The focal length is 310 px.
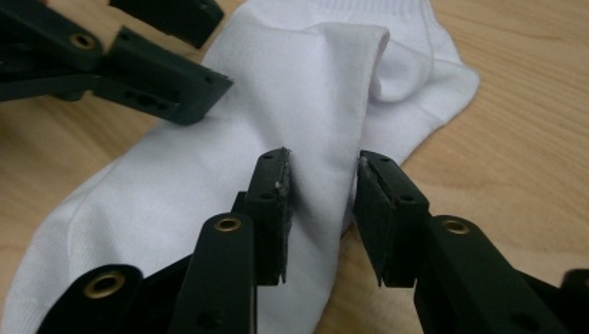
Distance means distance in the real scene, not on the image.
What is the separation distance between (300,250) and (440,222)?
4.1 centimetres

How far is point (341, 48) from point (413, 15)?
65 millimetres

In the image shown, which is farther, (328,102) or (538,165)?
(538,165)

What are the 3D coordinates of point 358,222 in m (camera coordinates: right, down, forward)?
(0.019, 0.016, 0.090)

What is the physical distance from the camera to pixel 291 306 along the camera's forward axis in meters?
0.085

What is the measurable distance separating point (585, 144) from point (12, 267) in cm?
21.4

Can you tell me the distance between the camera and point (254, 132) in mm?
106

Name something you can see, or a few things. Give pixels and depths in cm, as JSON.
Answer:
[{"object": "sock", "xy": [281, 86], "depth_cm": 10.5}]

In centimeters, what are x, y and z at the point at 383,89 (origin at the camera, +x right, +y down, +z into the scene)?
(3.2, -2.8, 11.1)

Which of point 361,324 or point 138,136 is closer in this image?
point 361,324

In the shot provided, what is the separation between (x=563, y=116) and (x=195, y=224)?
0.508 feet

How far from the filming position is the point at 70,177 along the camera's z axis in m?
0.119

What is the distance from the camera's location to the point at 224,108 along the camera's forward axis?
4.44 inches

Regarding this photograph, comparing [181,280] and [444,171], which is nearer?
[181,280]

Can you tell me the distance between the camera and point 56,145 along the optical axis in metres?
0.125

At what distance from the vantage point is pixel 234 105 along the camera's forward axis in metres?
0.111

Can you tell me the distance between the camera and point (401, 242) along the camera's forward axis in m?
0.069

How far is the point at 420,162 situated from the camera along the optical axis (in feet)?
0.394
